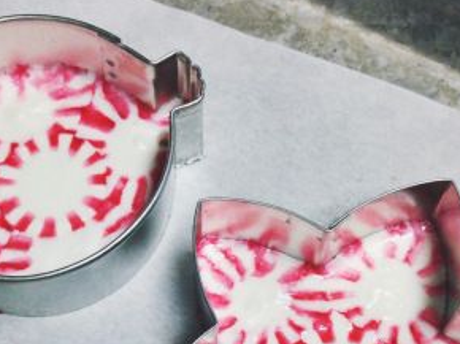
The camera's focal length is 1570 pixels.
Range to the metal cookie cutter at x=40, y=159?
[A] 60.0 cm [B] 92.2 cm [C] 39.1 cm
[C] 39.1 cm
